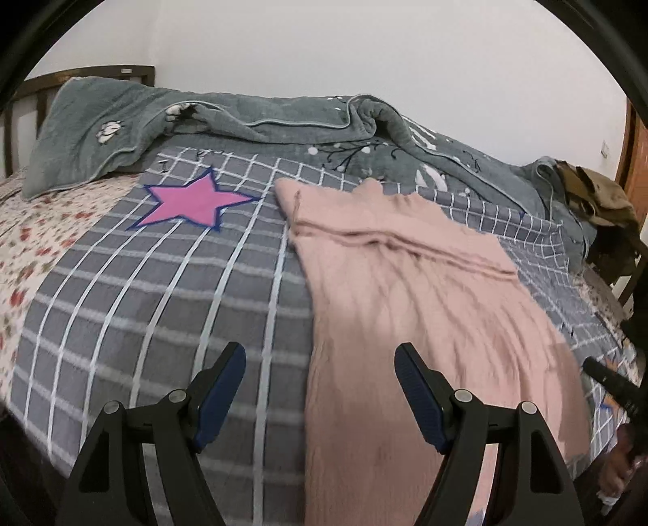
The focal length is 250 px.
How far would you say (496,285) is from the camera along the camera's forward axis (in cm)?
27.9

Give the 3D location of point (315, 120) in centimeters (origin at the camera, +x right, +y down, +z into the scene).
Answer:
(-1.0, -34.0, 44.5)

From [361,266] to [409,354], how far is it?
13.9 cm

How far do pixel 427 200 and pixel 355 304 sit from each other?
367 millimetres

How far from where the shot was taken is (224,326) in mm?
159

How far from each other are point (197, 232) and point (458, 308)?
0.889 feet

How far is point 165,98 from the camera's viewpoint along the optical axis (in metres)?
0.403

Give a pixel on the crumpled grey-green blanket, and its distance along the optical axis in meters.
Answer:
[251, 117], 0.415 meters

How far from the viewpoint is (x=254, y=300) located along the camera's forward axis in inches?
7.18

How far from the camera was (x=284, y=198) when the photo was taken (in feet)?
1.009

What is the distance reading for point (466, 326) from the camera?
0.610 feet

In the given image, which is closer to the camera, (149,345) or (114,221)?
(149,345)

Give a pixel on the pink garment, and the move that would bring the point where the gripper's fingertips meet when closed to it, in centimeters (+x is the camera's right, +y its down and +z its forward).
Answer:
(409, 291), offset (7.9, -2.6, 7.9)

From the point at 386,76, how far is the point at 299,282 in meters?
0.864

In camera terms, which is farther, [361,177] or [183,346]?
[361,177]

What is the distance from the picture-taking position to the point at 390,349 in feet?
0.534

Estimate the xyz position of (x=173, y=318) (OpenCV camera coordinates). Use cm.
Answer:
(-10.2, 2.5, 15.2)

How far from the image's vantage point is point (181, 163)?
33.3cm

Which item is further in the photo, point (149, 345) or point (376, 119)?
point (376, 119)
